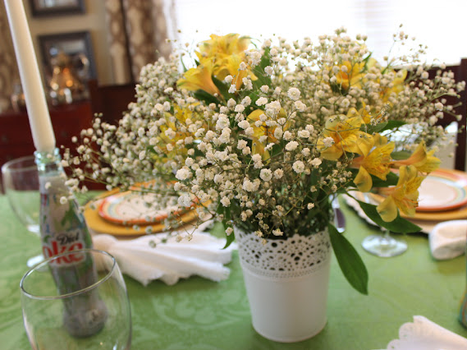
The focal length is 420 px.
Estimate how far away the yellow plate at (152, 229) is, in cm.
92.7
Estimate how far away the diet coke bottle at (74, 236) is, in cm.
63.8
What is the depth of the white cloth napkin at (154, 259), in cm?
76.0
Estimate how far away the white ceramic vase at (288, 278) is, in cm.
57.3
